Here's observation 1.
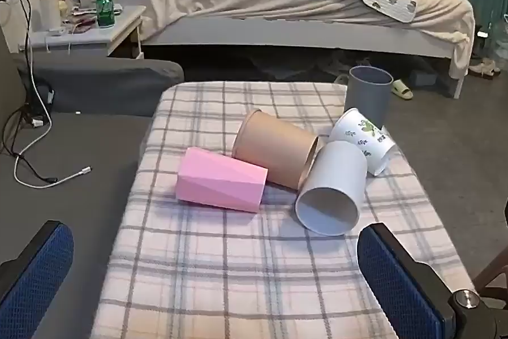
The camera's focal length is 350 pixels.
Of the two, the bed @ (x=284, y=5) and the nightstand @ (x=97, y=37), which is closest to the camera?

the nightstand

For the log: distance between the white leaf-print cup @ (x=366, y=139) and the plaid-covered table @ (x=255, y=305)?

10.3 in

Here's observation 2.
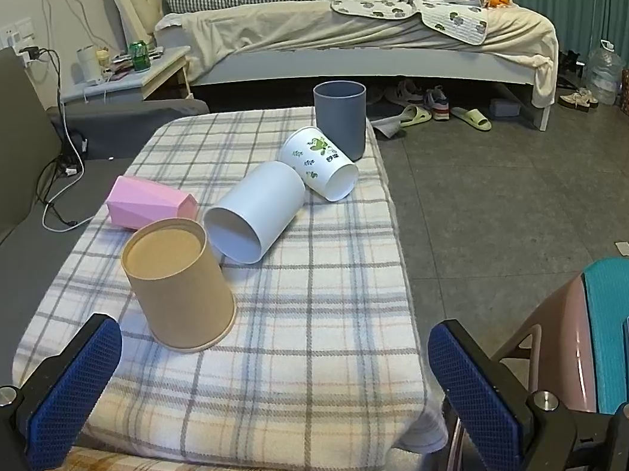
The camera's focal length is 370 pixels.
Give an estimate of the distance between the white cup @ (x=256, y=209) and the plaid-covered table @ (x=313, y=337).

5.1 in

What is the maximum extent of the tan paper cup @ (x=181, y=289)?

4.6 in

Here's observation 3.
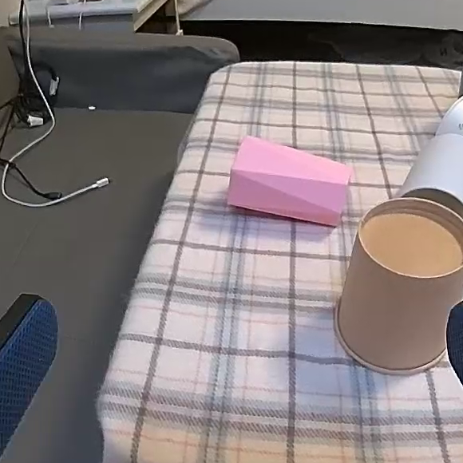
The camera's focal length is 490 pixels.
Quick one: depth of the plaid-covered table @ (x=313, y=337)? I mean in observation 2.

11.8 in

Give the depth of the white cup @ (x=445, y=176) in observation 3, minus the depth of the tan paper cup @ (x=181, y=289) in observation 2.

3.8 in

